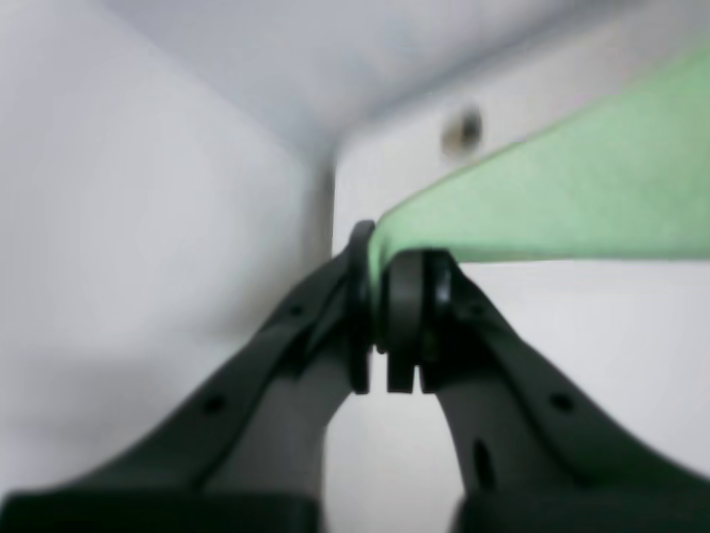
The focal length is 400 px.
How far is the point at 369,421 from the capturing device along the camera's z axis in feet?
1.632

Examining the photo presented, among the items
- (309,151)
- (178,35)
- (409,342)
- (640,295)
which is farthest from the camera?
(309,151)

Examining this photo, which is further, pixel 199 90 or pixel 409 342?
pixel 199 90

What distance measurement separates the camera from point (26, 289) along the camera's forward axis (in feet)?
1.300

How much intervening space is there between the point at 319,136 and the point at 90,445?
0.523 meters

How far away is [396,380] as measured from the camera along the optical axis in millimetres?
99

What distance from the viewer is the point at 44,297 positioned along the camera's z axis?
1.332 feet

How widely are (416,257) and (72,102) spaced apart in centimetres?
49.8

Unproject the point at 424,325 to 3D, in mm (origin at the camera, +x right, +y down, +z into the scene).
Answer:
(17, 14, 94)

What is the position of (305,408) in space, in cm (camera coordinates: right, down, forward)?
(-1.0, 2.8, 8.1)

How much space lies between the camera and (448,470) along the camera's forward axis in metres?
0.422

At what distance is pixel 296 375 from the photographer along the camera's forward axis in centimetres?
7.7

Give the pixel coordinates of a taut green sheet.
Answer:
[614, 193]

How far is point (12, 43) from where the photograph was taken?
415mm

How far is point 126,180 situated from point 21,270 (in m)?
0.141

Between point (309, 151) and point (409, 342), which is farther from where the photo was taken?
point (309, 151)

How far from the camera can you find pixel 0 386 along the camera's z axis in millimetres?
371

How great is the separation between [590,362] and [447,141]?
0.382 m
